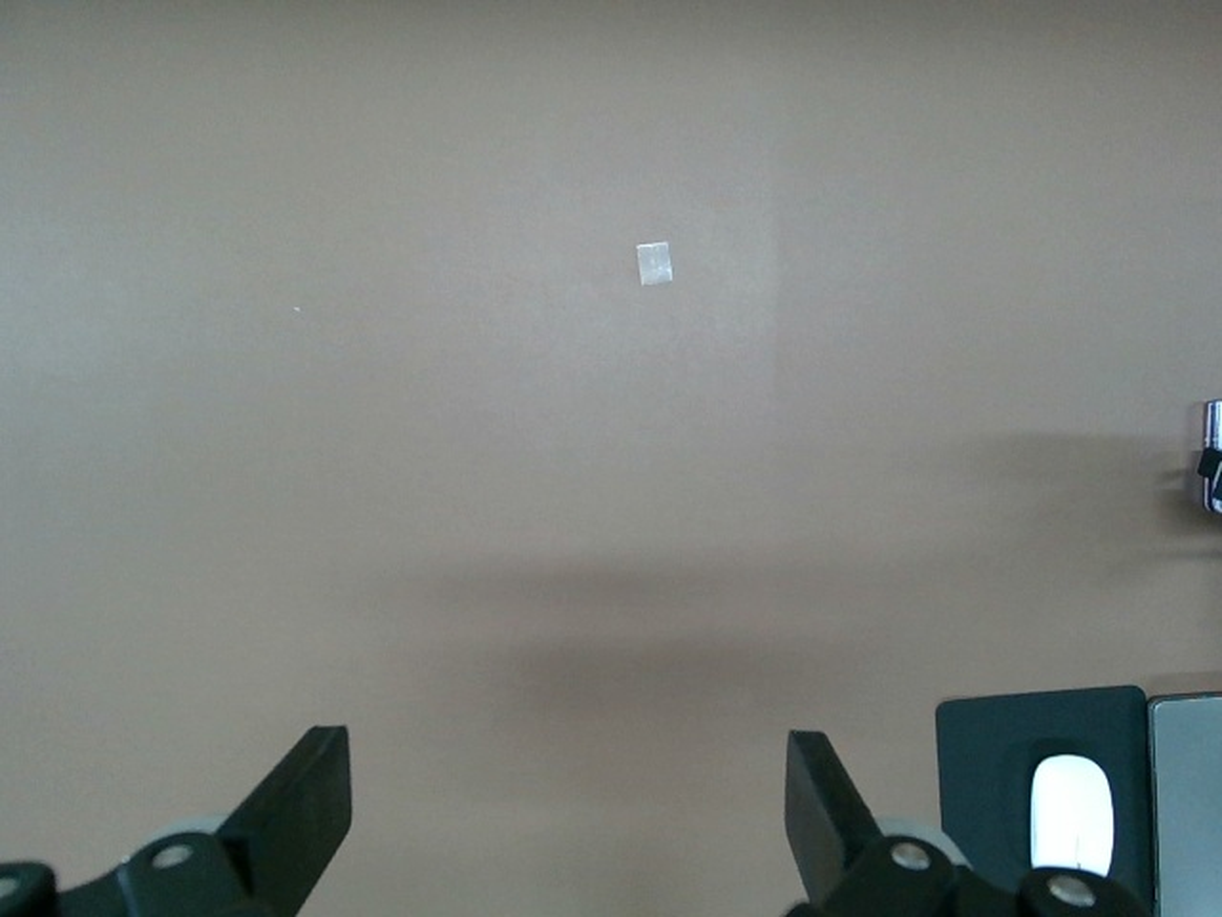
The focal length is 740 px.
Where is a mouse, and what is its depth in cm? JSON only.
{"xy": [1070, 812], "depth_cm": 56.2}
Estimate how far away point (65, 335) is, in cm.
58.3
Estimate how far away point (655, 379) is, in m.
0.567
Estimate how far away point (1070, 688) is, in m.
0.576
